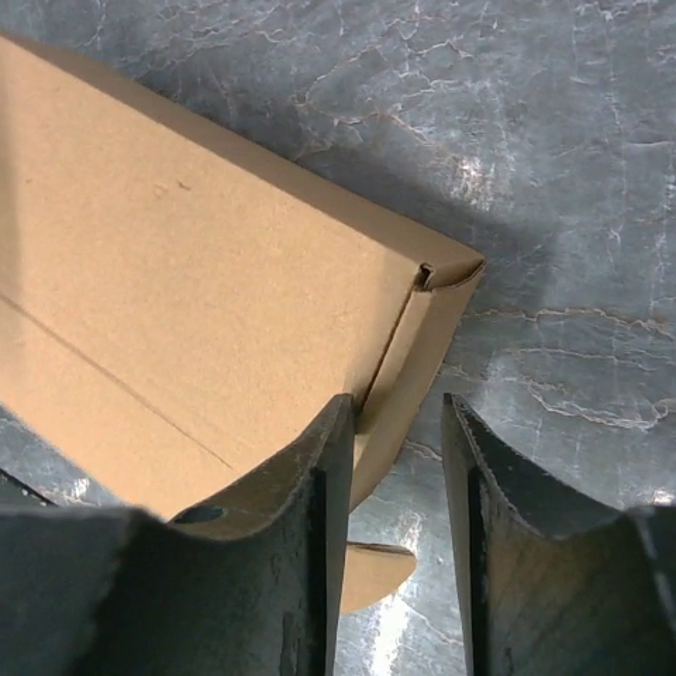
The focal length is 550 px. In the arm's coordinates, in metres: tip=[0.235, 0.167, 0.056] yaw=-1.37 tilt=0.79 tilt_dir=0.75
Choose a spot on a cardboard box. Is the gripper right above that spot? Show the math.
Cardboard box: pixel (173, 292)
Going straight down, the gripper lands at: (402, 402)
Error right in the image ≈ -0.071 m
Error up in the image ≈ 0.028 m
Image right, in the arm's axes = (cos(yaw), sin(yaw)) = (cos(-1.37), sin(-1.37)) = (0.199, -0.980)
Image up, in the arm's axes = (-sin(yaw), cos(yaw)) = (0.980, 0.199)
Move = error right × image right + error up × image up = -0.071 × (0.199, -0.980) + 0.028 × (0.980, 0.199) = (0.013, 0.075) m
New position = tip + move = (0.235, 0.167) + (0.013, 0.075) = (0.248, 0.242) m
Distance to move = √(0.013² + 0.075²) = 0.076 m
Lined up (within 0.02 m)? 0.076 ≥ 0.02, so no
